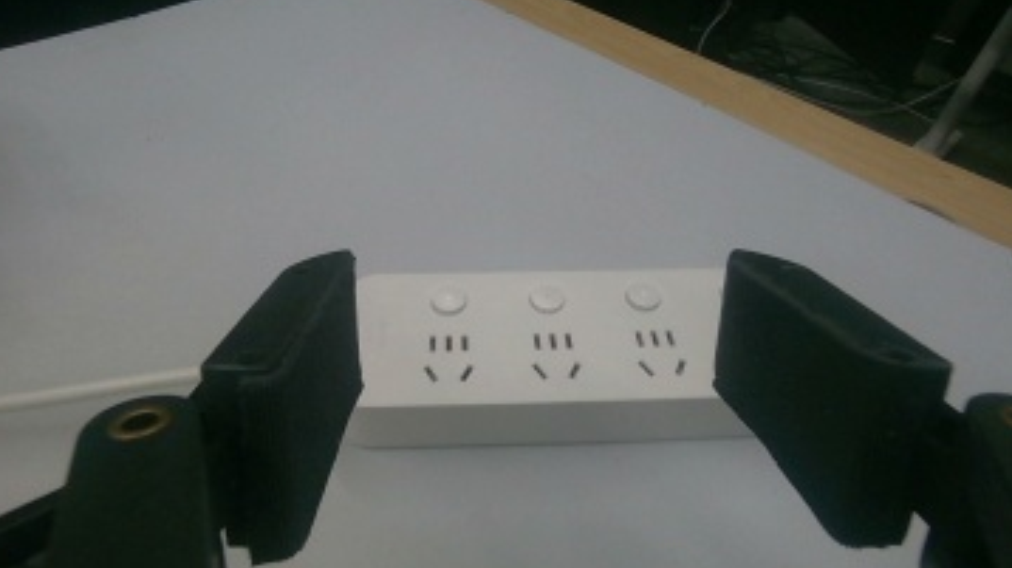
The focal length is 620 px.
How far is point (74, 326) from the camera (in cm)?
28.3
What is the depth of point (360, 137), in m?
0.395
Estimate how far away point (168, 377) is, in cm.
24.6
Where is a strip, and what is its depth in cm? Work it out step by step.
Location: (538, 354)
Opposite edges: (544, 271), (548, 441)
Size in pixels = √((548 - 544)² + (441 - 271)²) = 170 px
Actual size ≈ 7.2 cm
Distance = focal length · actual size / size in pixels = 620 · 7.2 / 170 = 26.3 cm
